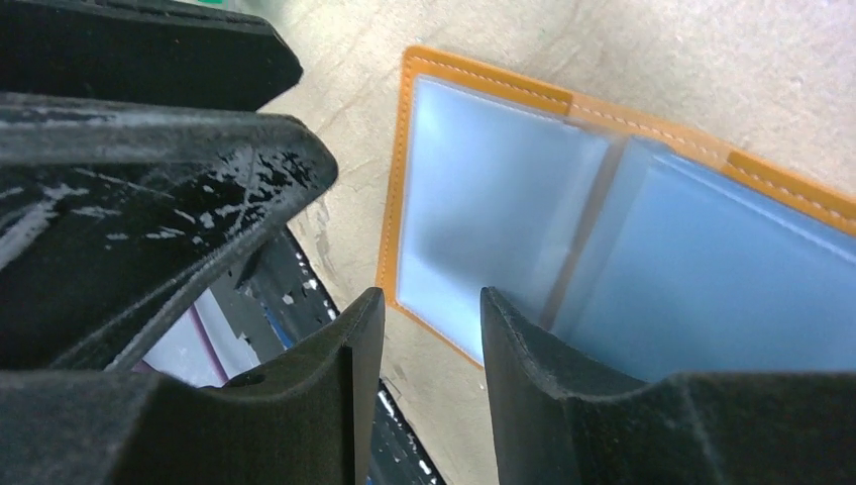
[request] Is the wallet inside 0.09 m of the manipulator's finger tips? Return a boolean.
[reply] True
